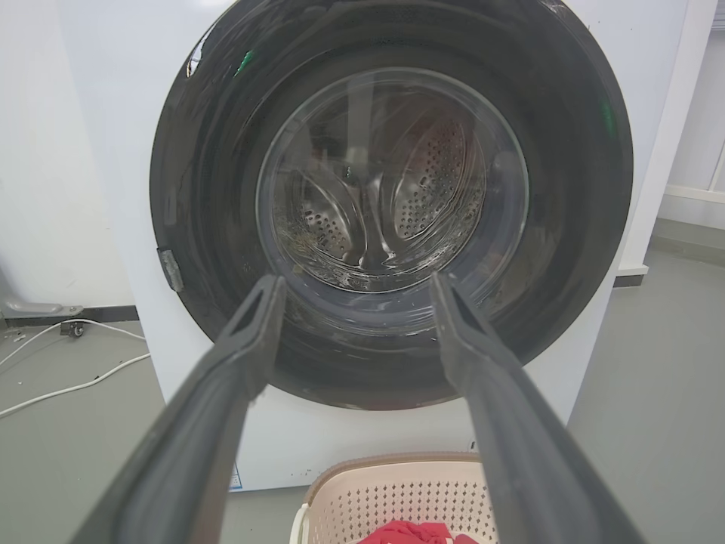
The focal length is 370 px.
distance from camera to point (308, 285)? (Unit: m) roughly 0.478 m
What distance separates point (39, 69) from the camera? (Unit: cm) roughly 79.8 cm
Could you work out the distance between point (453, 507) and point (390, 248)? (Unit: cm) roughly 39.7 cm
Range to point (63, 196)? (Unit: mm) roughly 939 mm
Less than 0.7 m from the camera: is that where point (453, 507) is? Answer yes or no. yes
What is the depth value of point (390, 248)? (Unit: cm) roughly 49.4 cm
